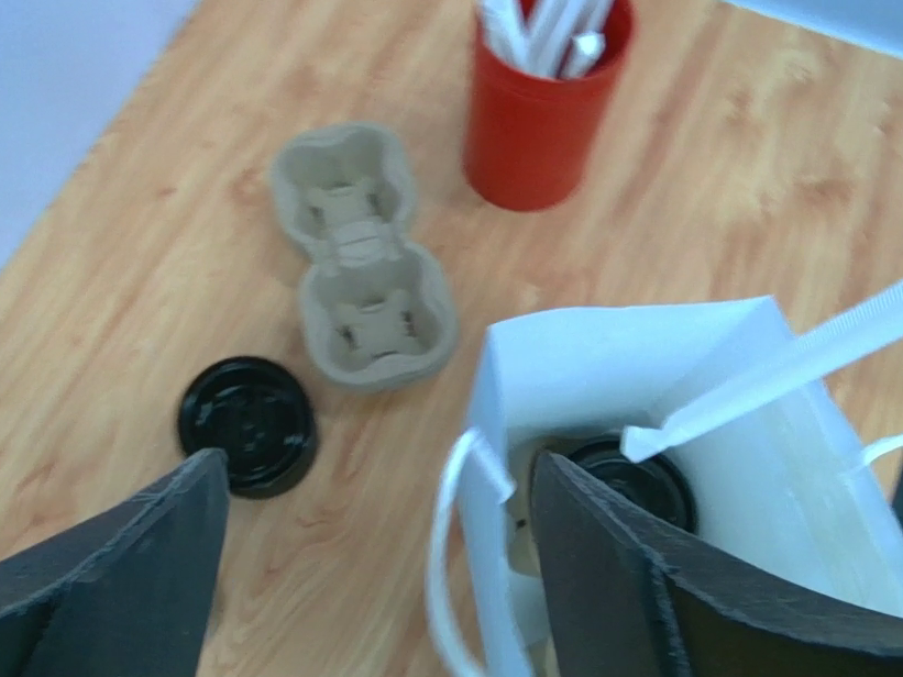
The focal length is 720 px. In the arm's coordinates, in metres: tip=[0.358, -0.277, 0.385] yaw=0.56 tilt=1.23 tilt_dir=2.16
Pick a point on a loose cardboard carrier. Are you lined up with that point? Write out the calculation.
Loose cardboard carrier: at (360, 261)
Where the gripper would land, going straight down: (424, 595)
Gap right in the image ~ -0.043 m
Gap up in the image ~ 0.227 m
Image right, in the arm's axes = (cos(yaw), sin(yaw)) = (cos(0.56), sin(0.56)) = (0.847, 0.531)
Image up, in the arm's axes = (-sin(yaw), cos(yaw)) = (-0.531, 0.847)
Move = gap right * image right + gap up * image up = -0.043 * (0.847, 0.531) + 0.227 * (-0.531, 0.847) = (-0.157, 0.169) m
Goal = tip + move = (0.358, -0.277) + (-0.157, 0.169) = (0.201, -0.108) m
Distance to move = sqrt((-0.157)**2 + 0.169**2) = 0.231 m
Lined up (within 0.02 m)? 0.231 >= 0.02, so no
